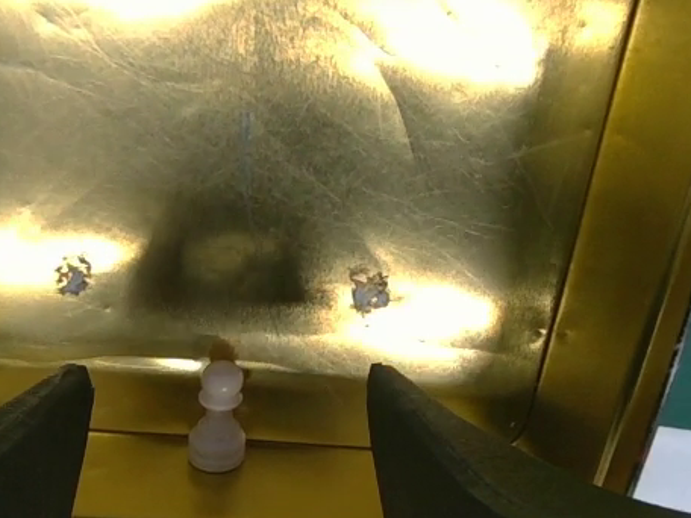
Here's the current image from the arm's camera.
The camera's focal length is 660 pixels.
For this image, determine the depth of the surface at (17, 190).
154 mm

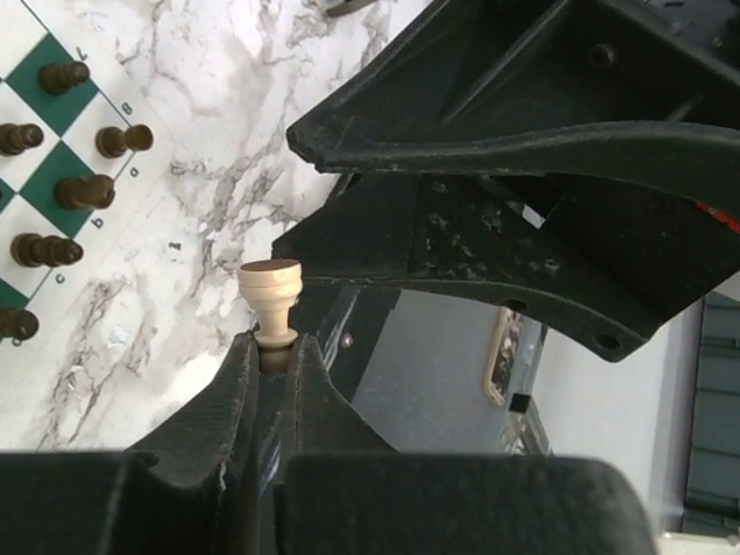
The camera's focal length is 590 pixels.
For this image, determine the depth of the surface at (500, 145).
140 mm

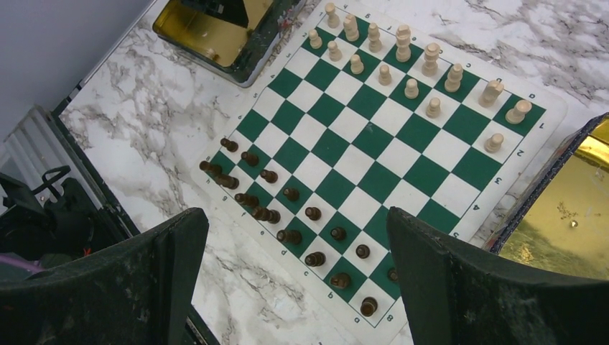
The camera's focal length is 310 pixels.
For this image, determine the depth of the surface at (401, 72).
385 mm

